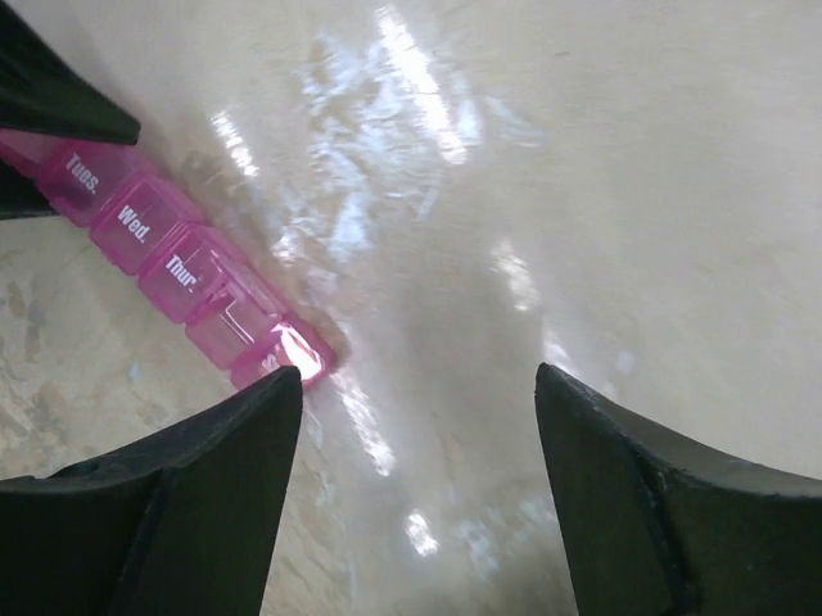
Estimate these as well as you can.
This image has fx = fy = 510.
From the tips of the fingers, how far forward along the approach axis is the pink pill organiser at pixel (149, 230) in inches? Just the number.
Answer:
3.2
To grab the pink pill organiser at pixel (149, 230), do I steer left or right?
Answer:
left
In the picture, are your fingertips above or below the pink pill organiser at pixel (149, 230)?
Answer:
below
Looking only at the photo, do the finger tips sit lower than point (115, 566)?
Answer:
no
